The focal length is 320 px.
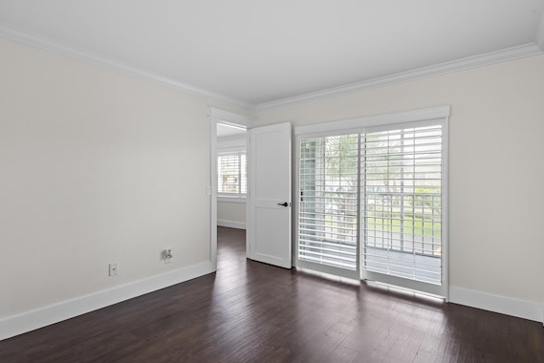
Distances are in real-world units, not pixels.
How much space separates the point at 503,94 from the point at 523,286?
68.7 inches

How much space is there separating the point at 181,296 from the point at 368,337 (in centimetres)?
191

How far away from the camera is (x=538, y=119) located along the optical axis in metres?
2.85

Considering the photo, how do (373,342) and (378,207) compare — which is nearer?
(373,342)

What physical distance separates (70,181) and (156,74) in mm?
1444

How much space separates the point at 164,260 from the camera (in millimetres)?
3652

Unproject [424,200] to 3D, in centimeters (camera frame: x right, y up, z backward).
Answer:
(158, -20, -336)

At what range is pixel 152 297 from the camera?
3329 mm

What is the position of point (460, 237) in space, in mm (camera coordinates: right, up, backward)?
(1868, -558, -3232)

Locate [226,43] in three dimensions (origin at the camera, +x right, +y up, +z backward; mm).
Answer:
(-400, 1197, -2794)

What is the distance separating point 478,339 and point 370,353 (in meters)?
0.93

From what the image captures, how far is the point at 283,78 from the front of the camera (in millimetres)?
3698

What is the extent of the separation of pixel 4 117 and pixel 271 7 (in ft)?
7.30

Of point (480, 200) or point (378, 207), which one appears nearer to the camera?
point (480, 200)

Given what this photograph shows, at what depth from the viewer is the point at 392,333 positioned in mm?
2612

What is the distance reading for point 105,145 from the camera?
3109 mm

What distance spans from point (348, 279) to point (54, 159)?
11.1 ft

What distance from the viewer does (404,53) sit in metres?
3.03

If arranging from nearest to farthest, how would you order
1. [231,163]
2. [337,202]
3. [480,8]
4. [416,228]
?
[480,8] < [416,228] < [337,202] < [231,163]

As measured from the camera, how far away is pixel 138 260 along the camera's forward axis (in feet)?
11.1

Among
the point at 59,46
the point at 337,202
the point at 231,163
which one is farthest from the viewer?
the point at 231,163

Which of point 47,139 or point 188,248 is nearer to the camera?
point 47,139

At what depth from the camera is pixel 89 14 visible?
2329 millimetres
